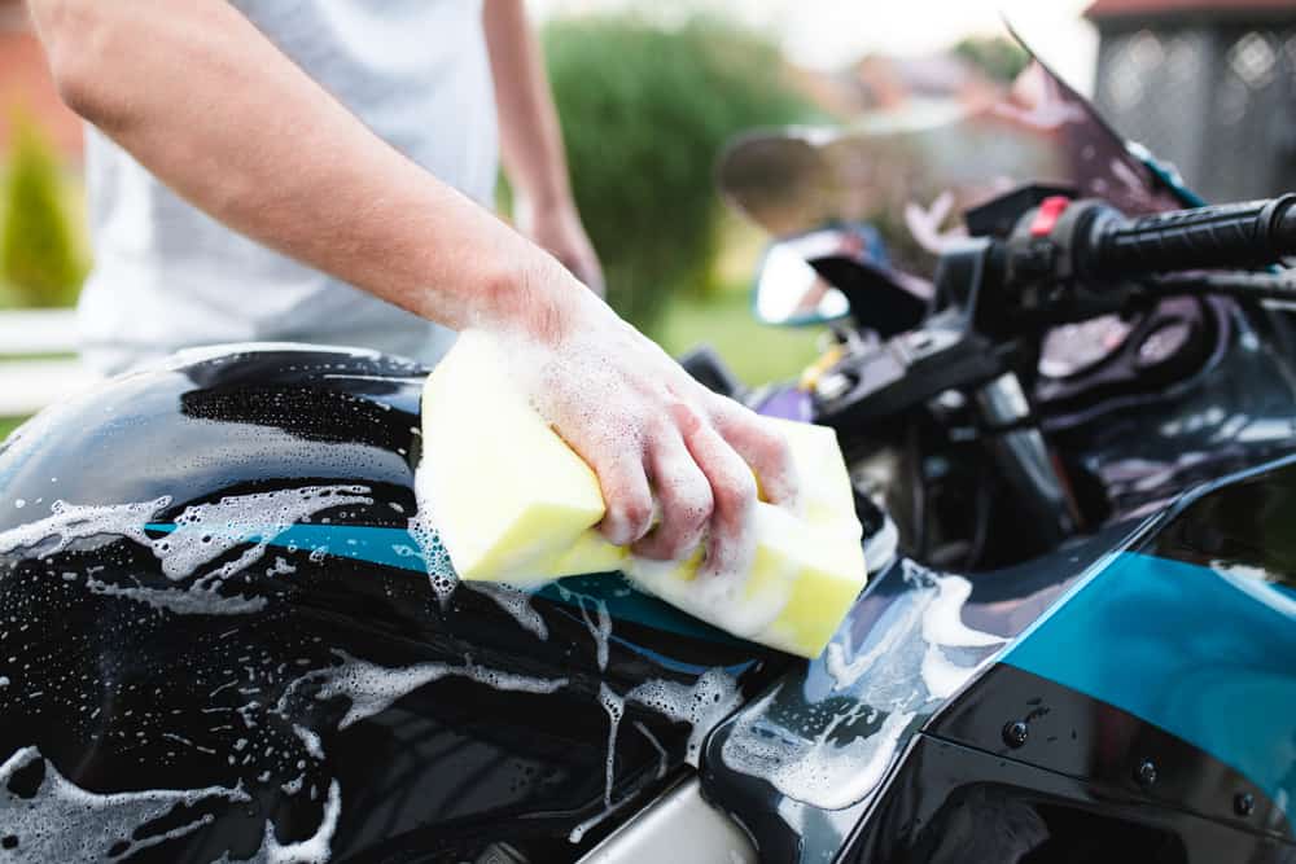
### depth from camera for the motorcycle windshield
1.45 meters

